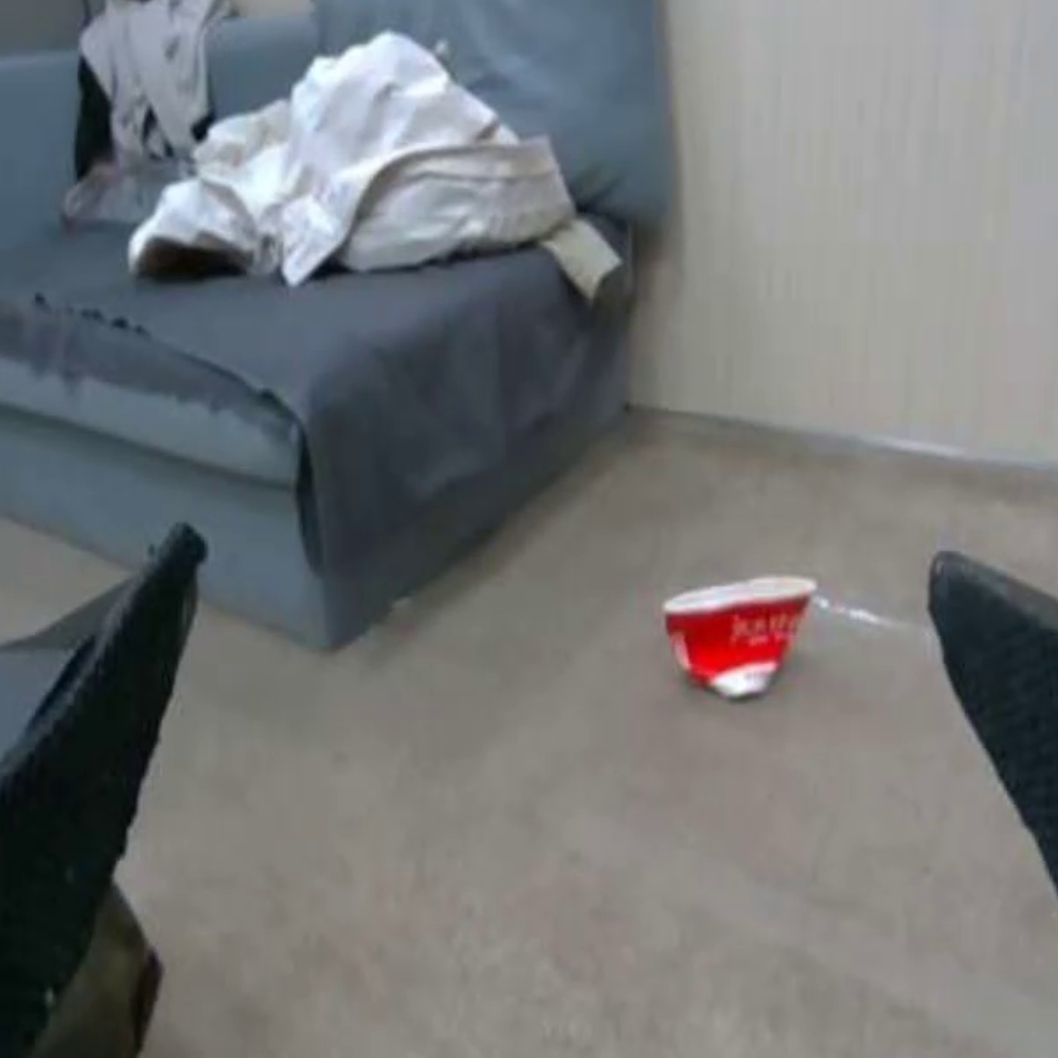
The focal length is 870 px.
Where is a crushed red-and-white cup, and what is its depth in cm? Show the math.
Pixel: (731, 631)
Edges: (674, 652), (797, 630)
Size in pixels = √((797 - 674)² + (652 - 630)²) = 125 px
Physical size ≈ 13.0 cm
Depth = focal length · physical size / size in pixels = 870 · 13.0 / 125 = 90.5 cm
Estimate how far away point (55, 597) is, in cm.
125.6
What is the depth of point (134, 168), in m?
1.808
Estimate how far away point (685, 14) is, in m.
1.318
